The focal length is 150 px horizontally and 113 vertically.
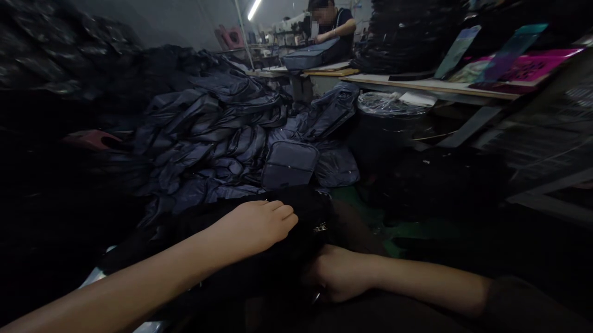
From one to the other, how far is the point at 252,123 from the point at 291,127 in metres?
0.324

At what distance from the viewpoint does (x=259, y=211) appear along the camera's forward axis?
0.180 m

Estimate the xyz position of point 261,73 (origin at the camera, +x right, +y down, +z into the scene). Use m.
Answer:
(-0.397, -1.263, 1.465)

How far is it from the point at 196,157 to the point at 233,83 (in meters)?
0.792

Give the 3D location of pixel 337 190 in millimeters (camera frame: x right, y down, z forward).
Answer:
(279, 221, 1096)

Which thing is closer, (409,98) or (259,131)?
(409,98)

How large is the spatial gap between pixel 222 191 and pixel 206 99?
2.692 feet

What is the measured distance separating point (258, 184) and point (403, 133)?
40.25 inches

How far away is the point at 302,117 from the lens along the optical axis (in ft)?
3.977

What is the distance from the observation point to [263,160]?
1.117 metres

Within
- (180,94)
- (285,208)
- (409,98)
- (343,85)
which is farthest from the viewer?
(180,94)

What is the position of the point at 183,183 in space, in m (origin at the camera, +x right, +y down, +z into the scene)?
(-0.972, 0.169, 1.214)

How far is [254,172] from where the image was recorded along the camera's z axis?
1115 millimetres

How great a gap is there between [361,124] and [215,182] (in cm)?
111.6

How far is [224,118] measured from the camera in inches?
41.41

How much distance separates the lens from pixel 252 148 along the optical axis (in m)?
1.113

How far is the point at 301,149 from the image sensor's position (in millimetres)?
936

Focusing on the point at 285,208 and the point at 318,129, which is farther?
the point at 318,129

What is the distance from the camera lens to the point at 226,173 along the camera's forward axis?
1.100 m

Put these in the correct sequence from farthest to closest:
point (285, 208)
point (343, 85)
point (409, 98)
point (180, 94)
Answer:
point (180, 94) > point (343, 85) > point (409, 98) > point (285, 208)

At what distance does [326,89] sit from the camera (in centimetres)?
107.6

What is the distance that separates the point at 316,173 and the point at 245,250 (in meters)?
0.937

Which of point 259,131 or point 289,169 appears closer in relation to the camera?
point 289,169
